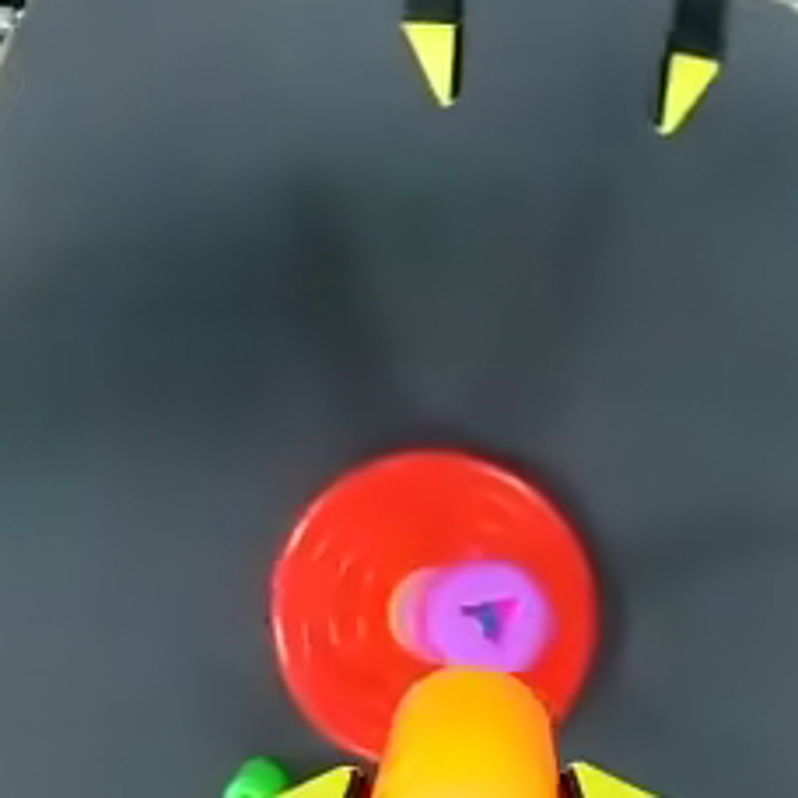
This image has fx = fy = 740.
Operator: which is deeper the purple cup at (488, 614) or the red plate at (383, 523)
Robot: The red plate
